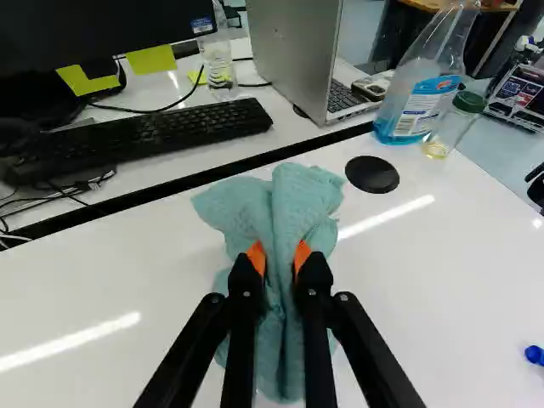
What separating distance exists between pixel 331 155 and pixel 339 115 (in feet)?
0.324

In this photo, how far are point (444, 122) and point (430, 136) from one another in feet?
0.111

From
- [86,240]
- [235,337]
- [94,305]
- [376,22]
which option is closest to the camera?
[235,337]

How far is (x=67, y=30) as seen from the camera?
0.248 meters

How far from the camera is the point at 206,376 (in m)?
0.196

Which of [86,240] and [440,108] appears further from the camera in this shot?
[440,108]

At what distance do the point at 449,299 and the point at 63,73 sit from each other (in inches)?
25.50

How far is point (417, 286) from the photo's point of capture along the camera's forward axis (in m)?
0.245

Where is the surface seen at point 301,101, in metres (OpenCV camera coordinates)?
(0.046, -0.233, 0.428)

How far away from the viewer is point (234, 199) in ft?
0.507

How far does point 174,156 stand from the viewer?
1.214ft

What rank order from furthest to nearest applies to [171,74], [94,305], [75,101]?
[171,74] > [75,101] > [94,305]

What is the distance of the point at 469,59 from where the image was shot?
2096 mm

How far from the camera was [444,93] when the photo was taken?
1.034ft

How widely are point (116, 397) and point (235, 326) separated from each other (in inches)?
7.65

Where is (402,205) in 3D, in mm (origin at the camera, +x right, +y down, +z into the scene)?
(191, -10, 314)

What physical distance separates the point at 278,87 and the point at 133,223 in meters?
0.426

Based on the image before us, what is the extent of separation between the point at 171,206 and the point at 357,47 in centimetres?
258.2

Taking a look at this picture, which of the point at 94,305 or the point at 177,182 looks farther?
the point at 177,182

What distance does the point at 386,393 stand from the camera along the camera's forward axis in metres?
0.079

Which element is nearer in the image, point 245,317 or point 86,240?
point 245,317

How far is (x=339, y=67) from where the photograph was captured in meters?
0.556

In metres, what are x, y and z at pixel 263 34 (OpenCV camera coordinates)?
(-0.034, -0.387, 0.438)
